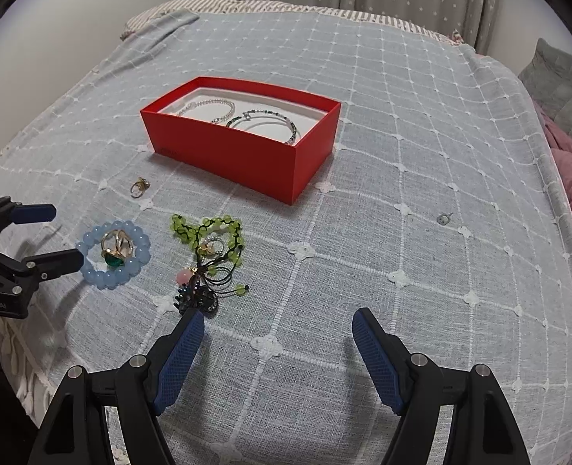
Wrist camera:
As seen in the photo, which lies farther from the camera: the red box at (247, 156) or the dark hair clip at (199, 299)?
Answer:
It would be the red box.
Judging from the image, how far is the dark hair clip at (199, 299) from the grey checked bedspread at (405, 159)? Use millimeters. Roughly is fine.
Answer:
Best guess: 259 mm.
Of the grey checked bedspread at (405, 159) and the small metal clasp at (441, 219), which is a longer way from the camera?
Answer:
The more distant is the grey checked bedspread.
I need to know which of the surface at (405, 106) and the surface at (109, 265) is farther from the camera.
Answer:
Looks like the surface at (405, 106).
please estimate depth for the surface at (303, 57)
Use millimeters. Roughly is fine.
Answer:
I'd estimate 502 mm.
